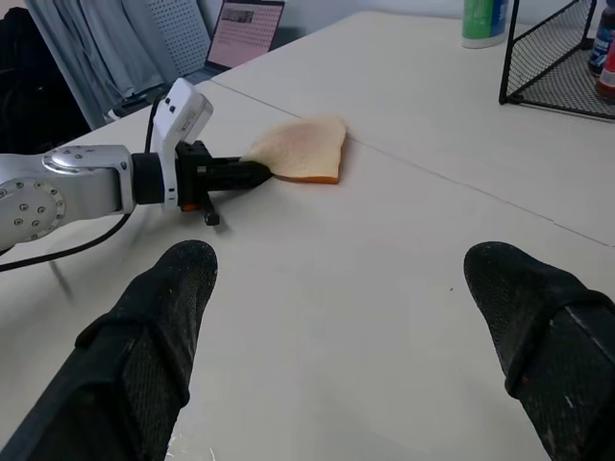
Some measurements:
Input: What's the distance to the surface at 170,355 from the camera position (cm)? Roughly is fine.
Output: I'd estimate 7 cm.
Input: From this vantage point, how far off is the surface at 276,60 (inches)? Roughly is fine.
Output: 27 in, roughly.
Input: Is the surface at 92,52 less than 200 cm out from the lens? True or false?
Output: true
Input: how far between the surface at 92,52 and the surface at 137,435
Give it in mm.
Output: I'd say 1373 mm.
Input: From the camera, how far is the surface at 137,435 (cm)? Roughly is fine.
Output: I'd estimate 6 cm.
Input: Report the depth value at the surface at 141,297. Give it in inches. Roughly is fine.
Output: The camera is 3 in from the surface at 141,297.
